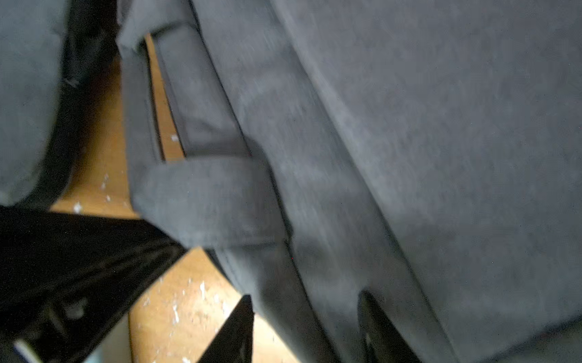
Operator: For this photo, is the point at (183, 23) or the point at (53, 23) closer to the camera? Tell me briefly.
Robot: The nearer one is the point at (183, 23).
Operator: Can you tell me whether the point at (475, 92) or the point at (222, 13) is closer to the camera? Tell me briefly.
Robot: Pretty sure it's the point at (475, 92).
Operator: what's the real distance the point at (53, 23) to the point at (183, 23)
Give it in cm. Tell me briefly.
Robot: ~14.8 cm
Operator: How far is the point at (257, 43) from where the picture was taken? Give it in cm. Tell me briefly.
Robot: Approximately 12.5 cm.
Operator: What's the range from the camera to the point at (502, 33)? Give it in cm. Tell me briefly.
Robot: That's 9.2 cm.
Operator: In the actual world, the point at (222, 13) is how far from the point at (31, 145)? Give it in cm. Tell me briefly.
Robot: About 19.5 cm apart.
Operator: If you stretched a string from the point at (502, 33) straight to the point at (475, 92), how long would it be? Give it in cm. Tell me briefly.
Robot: Approximately 2.6 cm.
